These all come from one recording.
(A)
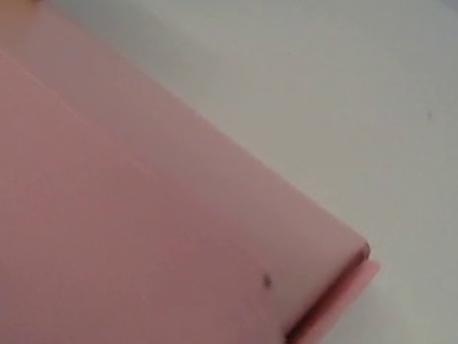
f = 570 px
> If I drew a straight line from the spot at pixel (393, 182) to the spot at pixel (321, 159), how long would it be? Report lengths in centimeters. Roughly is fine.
Approx. 3cm
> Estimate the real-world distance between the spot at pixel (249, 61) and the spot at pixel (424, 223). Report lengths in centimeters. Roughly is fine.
Approx. 12cm
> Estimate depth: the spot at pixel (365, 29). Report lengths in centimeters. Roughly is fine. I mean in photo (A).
Approx. 36cm
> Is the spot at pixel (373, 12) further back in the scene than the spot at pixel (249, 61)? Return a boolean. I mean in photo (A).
True
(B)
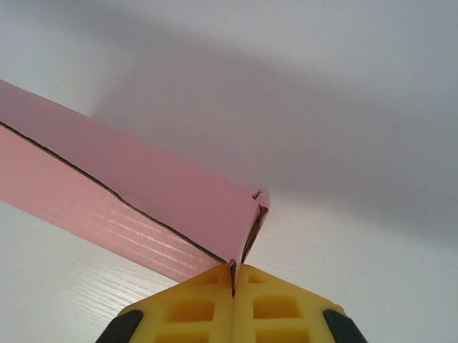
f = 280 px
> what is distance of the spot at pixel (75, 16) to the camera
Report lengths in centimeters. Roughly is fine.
Approx. 24cm
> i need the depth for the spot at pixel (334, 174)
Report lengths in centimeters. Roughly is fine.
Approx. 19cm
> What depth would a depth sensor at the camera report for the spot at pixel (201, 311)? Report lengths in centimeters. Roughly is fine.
Approx. 7cm
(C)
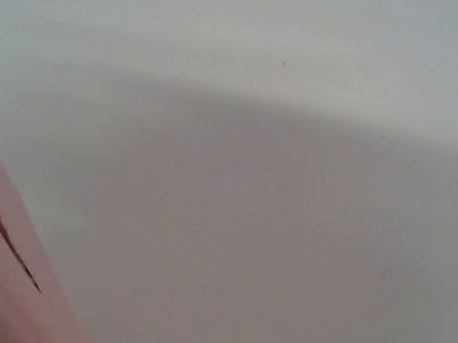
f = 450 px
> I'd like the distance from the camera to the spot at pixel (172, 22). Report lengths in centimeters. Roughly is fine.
Approx. 45cm
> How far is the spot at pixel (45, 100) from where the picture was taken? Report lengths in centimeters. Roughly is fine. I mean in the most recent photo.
Approx. 41cm
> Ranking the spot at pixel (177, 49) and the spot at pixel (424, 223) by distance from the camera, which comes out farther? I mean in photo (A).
The spot at pixel (177, 49)
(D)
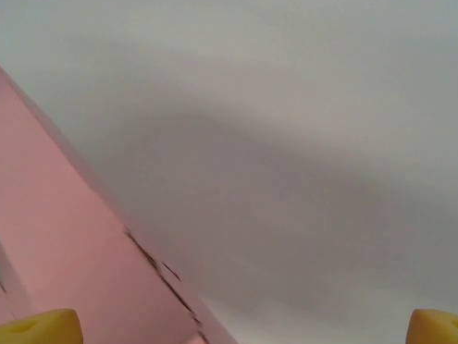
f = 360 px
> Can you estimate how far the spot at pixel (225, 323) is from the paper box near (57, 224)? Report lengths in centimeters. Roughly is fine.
Approx. 16cm
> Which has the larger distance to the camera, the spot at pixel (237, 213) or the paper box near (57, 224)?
The spot at pixel (237, 213)
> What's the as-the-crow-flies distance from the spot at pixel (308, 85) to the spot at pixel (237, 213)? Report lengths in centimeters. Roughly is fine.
Approx. 14cm
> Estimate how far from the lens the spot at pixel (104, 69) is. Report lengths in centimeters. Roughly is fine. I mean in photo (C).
Approx. 42cm
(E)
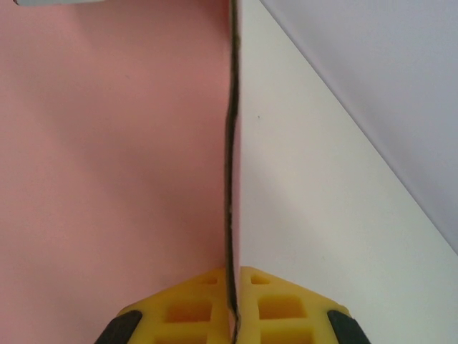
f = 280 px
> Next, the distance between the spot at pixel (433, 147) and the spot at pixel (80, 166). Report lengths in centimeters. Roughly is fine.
Approx. 49cm
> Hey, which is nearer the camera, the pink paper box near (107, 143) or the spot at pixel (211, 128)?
The pink paper box near (107, 143)
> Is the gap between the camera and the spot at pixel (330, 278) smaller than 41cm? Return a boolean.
True
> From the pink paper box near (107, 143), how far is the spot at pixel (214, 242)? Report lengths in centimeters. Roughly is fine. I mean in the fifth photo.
Approx. 11cm
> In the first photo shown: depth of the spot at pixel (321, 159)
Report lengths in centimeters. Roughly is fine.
Approx. 25cm
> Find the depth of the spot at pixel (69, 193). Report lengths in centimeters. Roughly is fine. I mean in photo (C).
Approx. 33cm
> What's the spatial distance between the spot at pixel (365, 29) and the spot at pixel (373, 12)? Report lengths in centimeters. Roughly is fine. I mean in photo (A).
Approx. 4cm
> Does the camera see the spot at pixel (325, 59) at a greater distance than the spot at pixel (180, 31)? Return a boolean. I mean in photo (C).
False
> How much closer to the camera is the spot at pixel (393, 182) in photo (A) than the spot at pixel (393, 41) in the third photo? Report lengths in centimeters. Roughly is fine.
13cm
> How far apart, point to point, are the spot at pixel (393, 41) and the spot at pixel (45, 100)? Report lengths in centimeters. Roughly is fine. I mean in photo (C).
Approx. 31cm
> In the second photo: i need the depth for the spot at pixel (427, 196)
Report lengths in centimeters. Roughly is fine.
Approx. 18cm
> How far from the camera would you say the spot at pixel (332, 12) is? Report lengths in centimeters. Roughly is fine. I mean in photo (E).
Approx. 41cm
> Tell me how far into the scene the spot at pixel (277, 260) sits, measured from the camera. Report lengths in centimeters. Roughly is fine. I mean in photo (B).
Approx. 19cm
